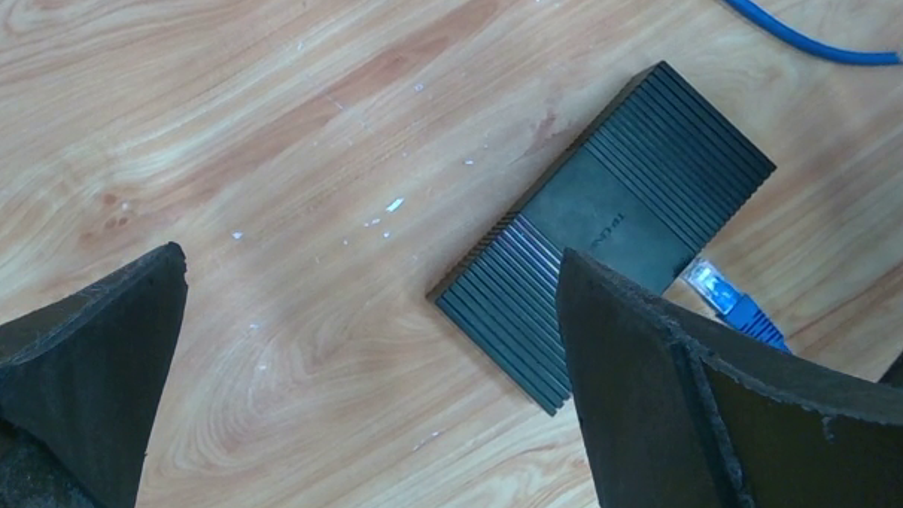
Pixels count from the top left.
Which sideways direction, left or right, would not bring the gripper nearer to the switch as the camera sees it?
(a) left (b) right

(a) left

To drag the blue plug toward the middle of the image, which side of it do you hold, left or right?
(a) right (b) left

(b) left

